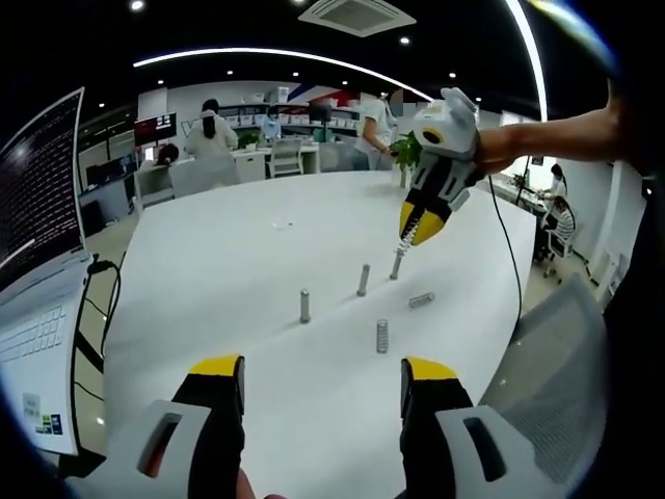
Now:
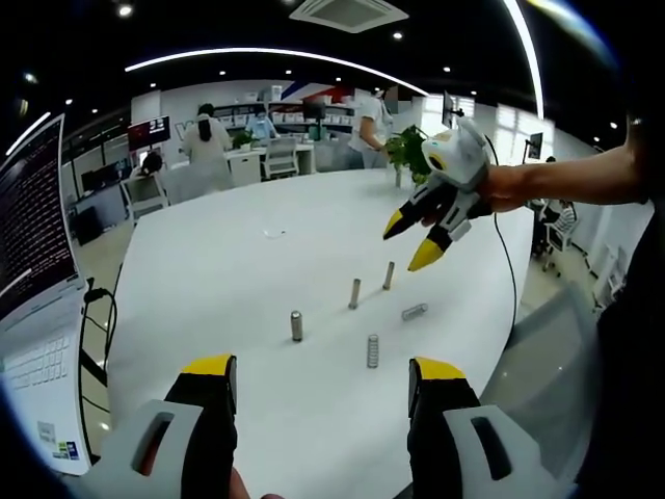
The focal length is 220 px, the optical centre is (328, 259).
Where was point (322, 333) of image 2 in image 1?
[331, 318]
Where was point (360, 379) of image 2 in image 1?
[366, 367]
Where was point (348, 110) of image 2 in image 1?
[353, 114]
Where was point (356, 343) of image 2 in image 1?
[365, 328]
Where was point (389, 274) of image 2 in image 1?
[396, 265]
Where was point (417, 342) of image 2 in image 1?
[424, 331]
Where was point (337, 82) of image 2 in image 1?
[343, 86]
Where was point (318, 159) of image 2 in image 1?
[323, 161]
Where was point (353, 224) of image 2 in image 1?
[360, 219]
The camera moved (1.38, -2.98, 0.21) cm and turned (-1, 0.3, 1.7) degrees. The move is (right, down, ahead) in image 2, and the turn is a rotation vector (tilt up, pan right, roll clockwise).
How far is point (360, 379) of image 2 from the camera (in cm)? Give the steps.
In image 1: (366, 367)
Lens distortion: too large to triangulate
Depth by eye: about 25.6 cm
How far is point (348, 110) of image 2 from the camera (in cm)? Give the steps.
In image 1: (353, 114)
Lens distortion: too large to triangulate
Depth by eye: about 496.9 cm
